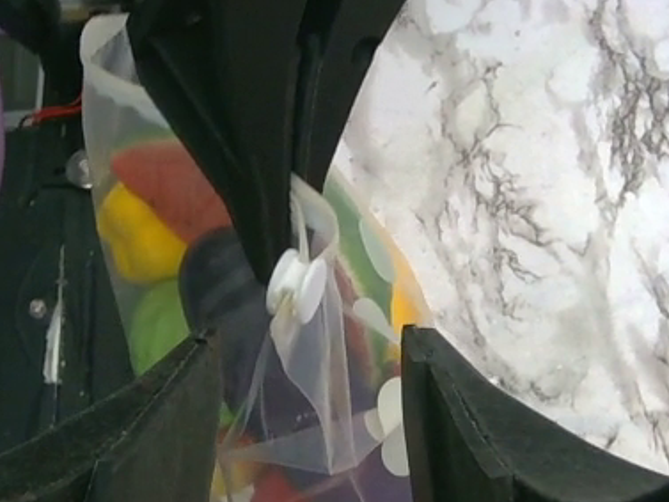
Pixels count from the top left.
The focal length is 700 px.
> Could you tell me how far apart the bag at <311, 408> and the slider at <295, 288> really are?
That's roughly 5.5 centimetres.
> Tell me the distance from the camera to the bag at <311, 408>.
That's 20.8 centimetres.
> Identify whichever of the slider at <295, 288> and pixel <650, 180> lies farther from the camera.
Pixel <650, 180>, by depth.
> Find the depth of pixel <465, 346>.
Pixel <465, 346> sits about 44.2 centimetres away.
> camera to pixel <70, 89> distance pls
I'd say 49.6 centimetres.
> How much distance lies between pixel <650, 180> and pixel <18, 309>, point to point?
About 43.6 centimetres, straight-line.
> Based on this photo, what's the distance between pixel <465, 346> and pixel <70, 89>?
Around 32.8 centimetres, point to point.
